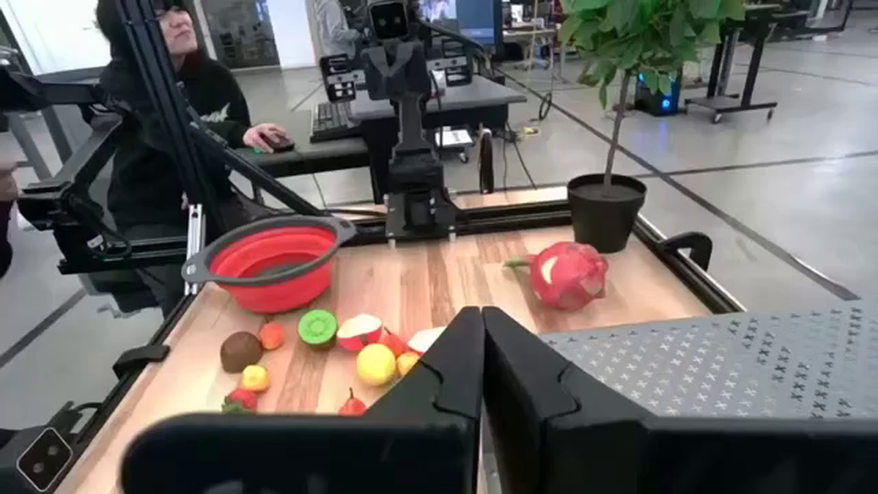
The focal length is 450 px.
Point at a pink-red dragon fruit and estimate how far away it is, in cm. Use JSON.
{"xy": [568, 275], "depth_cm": 53.4}
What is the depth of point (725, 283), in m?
1.990
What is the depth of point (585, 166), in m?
3.388
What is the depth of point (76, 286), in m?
2.380
